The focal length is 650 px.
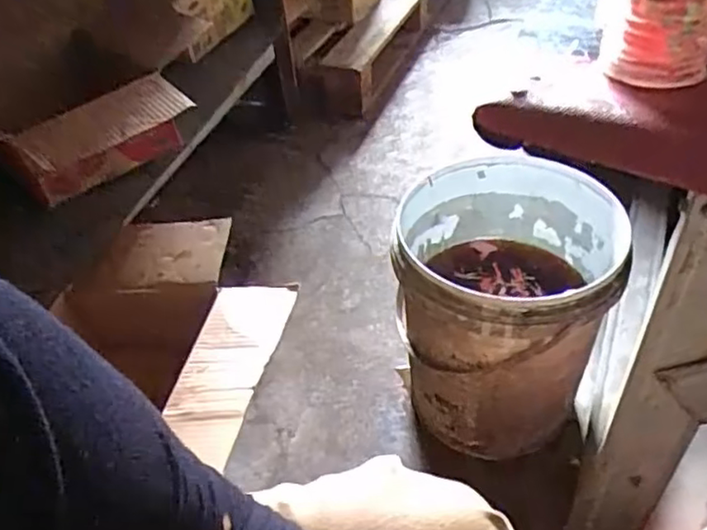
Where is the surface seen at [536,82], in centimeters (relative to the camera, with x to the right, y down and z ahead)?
(12.7, -12.7, 44.3)

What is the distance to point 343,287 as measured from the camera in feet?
4.12

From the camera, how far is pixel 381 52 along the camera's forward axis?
1637 millimetres

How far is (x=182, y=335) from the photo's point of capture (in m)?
0.88

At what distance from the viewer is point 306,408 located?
3.460 ft

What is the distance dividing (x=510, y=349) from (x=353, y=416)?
1.182 feet

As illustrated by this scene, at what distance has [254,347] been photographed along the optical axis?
78.1 cm

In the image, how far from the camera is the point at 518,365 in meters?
0.79

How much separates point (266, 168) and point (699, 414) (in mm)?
1114

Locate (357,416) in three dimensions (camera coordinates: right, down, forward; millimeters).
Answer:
(6, 244, 1041)

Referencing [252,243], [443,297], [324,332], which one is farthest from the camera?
[252,243]

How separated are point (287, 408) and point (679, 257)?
2.356 feet

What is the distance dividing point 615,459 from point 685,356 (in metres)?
0.17

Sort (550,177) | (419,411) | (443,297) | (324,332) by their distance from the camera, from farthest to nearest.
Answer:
(324,332)
(419,411)
(550,177)
(443,297)

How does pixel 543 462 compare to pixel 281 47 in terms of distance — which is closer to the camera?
pixel 543 462

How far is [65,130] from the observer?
887 millimetres

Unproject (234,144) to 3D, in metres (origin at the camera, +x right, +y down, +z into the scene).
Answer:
(-0.276, -0.278, 1.516)

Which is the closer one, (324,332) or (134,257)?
(134,257)

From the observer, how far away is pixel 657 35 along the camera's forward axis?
41.2 cm

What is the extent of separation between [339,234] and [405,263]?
55.3cm

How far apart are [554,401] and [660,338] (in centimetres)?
37.7

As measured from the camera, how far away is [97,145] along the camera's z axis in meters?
0.88

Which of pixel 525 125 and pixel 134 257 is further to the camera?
pixel 134 257
